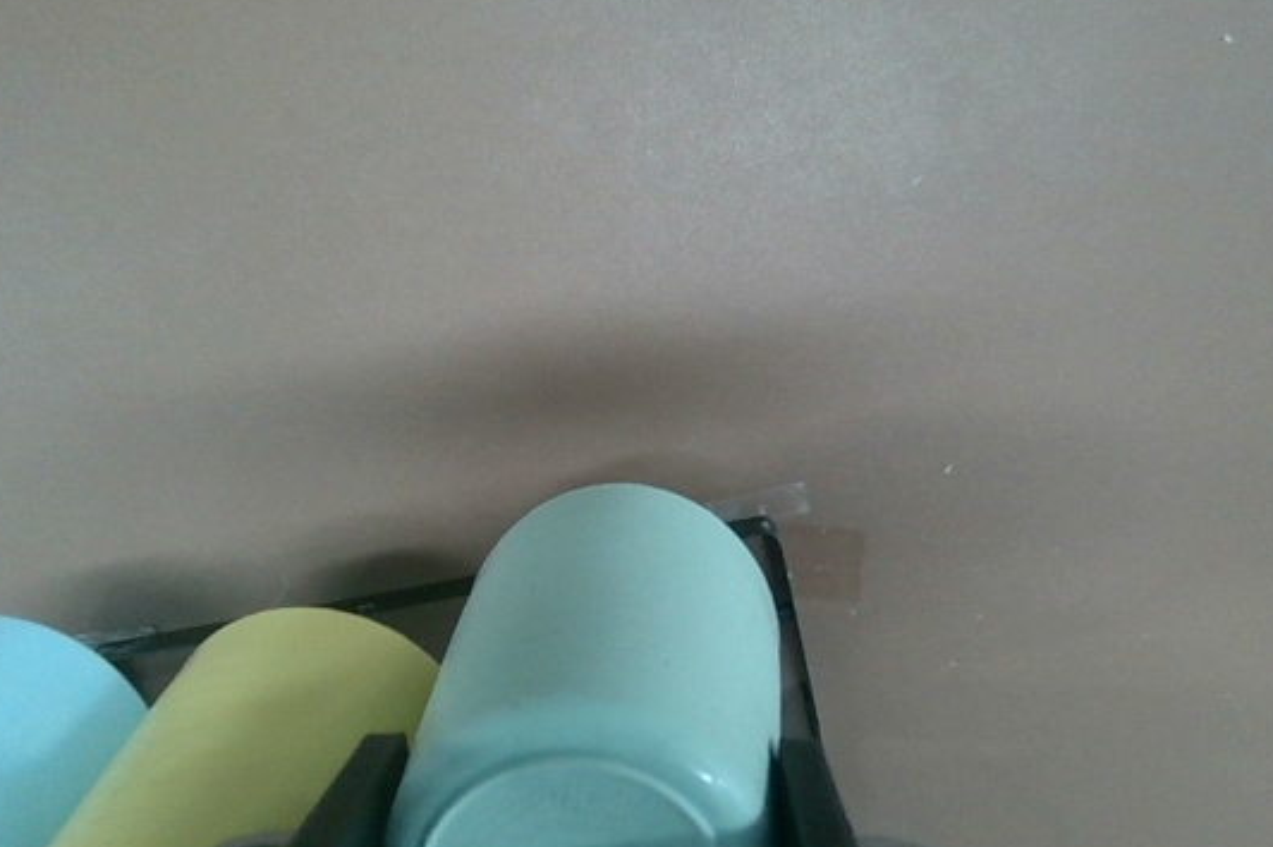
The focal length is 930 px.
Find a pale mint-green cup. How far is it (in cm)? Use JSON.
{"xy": [597, 759], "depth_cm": 12.5}
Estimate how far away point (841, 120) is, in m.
0.253
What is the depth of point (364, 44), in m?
0.251
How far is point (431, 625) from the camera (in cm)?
28.0
